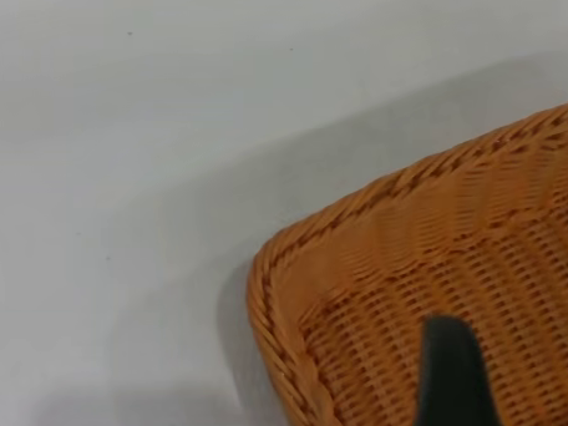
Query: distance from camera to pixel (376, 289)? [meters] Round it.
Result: 0.44
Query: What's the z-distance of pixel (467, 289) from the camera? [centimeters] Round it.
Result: 45
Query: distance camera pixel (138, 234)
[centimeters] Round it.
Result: 44
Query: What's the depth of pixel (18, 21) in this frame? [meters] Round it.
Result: 0.47
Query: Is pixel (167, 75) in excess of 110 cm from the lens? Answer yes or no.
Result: No
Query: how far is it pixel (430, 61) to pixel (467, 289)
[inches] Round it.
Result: 6
